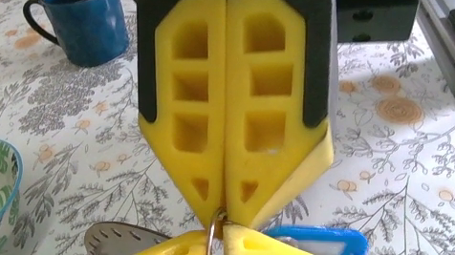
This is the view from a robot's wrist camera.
**To bring the dark blue mug within the gripper's grasp, should the gripper travel toward the camera image's left side? Format: JSON**
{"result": "yes"}

**Suppose the picture is rotated 360 degrees. Which side of the gripper would the dark blue mug then be on, left or right? Format: JSON**
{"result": "left"}

